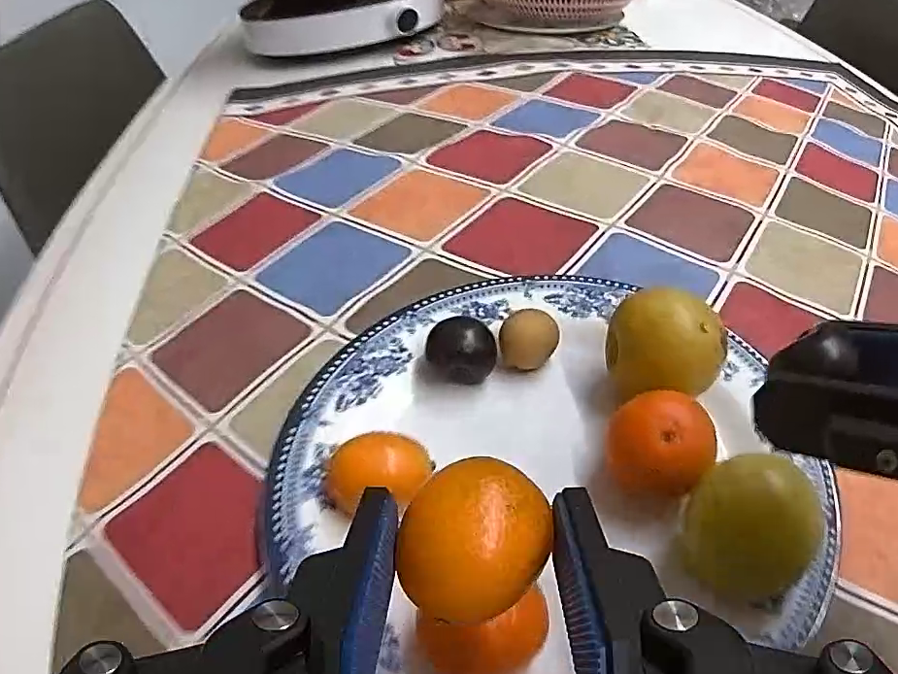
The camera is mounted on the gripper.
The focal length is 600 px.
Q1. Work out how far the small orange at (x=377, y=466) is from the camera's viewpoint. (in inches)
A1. It's roughly 7.8 inches from the lens.

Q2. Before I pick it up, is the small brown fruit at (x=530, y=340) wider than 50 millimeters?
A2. No.

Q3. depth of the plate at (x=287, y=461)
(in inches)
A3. I'd say 8.6 inches.

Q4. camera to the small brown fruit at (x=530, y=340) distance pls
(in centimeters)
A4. The camera is 25.0 centimeters from the small brown fruit at (x=530, y=340).

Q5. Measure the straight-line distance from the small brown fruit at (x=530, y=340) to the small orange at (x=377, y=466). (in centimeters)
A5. I'd say 8.8 centimeters.

